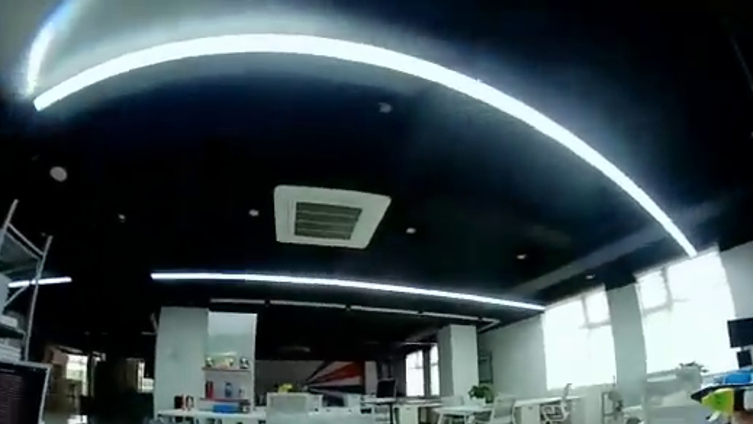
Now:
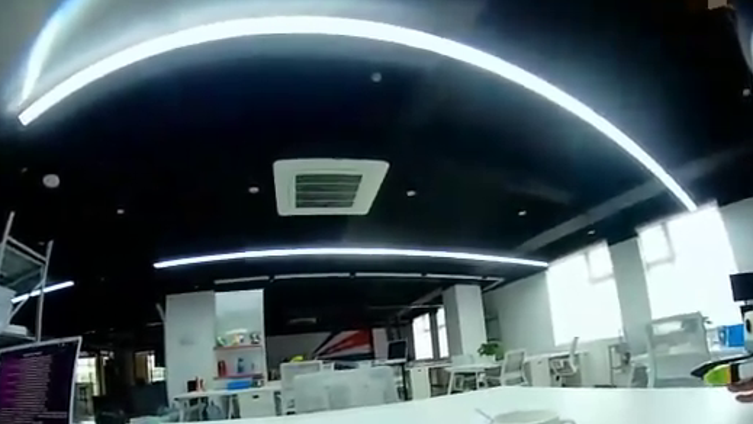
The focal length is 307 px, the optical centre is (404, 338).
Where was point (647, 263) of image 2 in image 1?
[645, 310]
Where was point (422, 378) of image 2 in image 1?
[411, 416]
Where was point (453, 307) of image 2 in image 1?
[447, 346]
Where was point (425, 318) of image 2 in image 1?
[419, 355]
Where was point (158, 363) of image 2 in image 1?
[148, 374]
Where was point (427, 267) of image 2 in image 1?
[423, 305]
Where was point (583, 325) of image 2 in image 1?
[577, 372]
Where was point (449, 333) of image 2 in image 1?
[441, 372]
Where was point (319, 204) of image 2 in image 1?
[318, 234]
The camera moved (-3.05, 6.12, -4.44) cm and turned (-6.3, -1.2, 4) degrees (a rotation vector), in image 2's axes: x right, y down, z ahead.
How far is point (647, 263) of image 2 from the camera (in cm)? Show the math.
In image 1: (645, 310)
Lens distortion: too large to triangulate
Depth ~ 336.4 cm
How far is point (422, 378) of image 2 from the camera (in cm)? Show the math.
In image 1: (411, 416)
Lens distortion: small
Without the rotation = (411, 416) rotated by (6.3, 1.2, -4) degrees = (421, 380)
Disparity in y = 380 - 378 = 2 px, too small to triangulate
Depth ~ 533.7 cm
